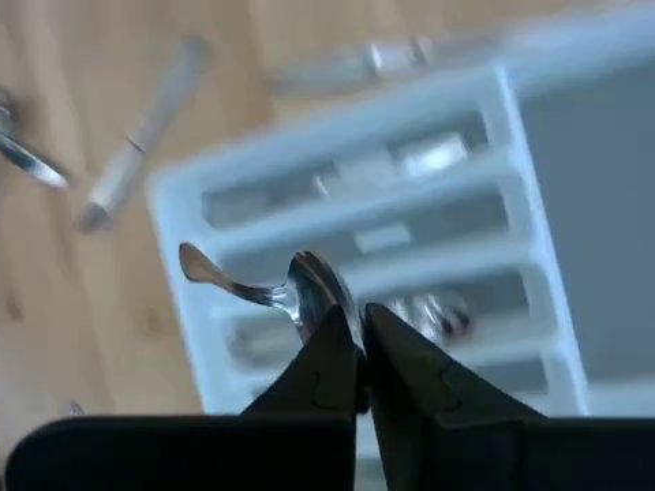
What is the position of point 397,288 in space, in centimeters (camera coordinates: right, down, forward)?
(5.2, 3.2, 33.4)

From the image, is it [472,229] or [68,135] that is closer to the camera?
[472,229]

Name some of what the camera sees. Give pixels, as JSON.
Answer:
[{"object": "spoon", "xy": [257, 295]}]

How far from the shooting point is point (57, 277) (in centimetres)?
43.1

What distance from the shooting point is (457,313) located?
320 millimetres

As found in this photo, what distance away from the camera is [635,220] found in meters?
0.292

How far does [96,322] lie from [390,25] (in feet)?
1.229

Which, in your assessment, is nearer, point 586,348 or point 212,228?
point 586,348

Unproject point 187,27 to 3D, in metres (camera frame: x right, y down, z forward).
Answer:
(-0.120, -0.186, 0.373)

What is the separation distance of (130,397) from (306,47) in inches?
14.02

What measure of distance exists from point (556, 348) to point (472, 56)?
21.1 centimetres

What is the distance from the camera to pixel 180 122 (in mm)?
382

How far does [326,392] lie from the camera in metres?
0.064

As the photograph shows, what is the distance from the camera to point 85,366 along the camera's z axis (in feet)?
1.409

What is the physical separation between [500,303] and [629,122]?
14.3cm

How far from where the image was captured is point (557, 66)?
274 millimetres

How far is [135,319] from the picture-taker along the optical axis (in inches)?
16.08

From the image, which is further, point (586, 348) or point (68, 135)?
point (68, 135)
